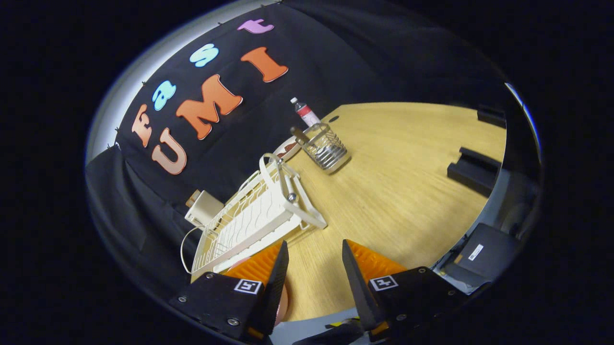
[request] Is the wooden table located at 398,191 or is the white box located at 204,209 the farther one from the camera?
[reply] The farther one is the white box.
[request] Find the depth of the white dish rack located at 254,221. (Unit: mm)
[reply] 370 mm from the camera.
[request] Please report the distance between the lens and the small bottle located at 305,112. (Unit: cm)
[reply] Around 59 cm.
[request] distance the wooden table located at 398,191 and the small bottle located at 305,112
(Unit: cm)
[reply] Roughly 55 cm.
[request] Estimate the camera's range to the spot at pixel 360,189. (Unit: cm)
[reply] 24 cm or so.
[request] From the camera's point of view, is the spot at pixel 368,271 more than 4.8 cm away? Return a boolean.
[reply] True
